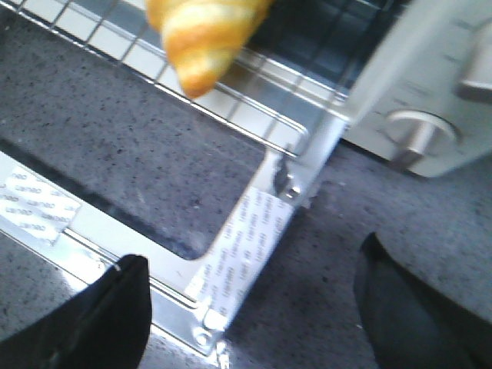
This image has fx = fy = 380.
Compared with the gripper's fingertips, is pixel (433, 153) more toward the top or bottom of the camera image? top
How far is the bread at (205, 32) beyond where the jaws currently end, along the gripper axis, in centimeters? about 9.0 centimeters
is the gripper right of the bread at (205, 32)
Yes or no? yes
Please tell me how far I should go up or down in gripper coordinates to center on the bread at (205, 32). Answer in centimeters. up: 7.1 centimeters
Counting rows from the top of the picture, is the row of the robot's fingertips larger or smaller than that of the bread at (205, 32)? larger
